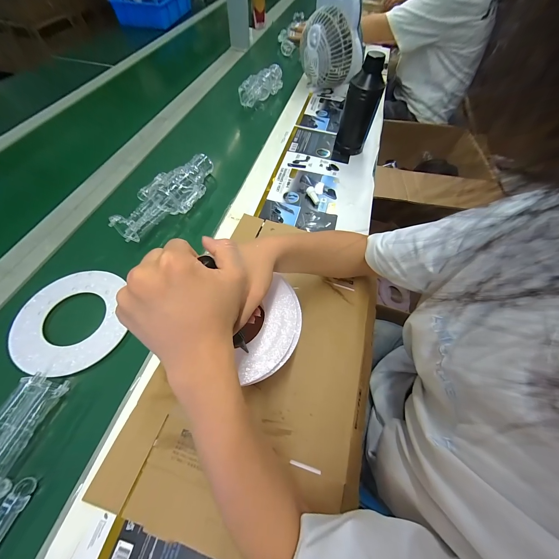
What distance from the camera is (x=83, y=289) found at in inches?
18.08

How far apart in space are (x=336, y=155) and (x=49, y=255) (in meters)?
0.774

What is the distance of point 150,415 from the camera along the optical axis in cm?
35.6

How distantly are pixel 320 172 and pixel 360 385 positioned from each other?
54.9cm

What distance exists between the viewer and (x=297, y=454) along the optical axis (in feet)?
1.137

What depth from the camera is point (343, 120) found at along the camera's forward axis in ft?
2.296

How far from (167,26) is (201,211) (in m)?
1.296

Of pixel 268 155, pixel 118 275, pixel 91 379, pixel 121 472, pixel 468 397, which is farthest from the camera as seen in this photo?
pixel 268 155

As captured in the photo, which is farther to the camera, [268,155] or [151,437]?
[268,155]

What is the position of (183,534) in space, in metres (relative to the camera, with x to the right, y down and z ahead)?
(-0.118, 0.313, 0.295)

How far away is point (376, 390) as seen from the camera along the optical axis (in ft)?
1.647

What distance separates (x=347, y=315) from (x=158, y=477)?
1.241ft

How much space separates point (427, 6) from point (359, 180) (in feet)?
2.668

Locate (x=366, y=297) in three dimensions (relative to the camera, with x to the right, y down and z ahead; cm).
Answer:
(17.5, 3.6, 48.3)

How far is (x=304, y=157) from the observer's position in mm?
706

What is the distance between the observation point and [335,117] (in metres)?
0.826

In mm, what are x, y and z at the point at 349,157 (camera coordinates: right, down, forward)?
(210, -366, 724)

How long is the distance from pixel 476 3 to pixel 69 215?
151.0 centimetres

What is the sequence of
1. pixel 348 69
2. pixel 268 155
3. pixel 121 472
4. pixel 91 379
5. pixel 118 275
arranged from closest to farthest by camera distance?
pixel 121 472, pixel 91 379, pixel 118 275, pixel 268 155, pixel 348 69

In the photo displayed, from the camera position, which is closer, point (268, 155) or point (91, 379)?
point (91, 379)

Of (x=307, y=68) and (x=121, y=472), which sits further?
(x=307, y=68)

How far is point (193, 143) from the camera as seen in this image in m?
0.864

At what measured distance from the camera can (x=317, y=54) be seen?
801mm
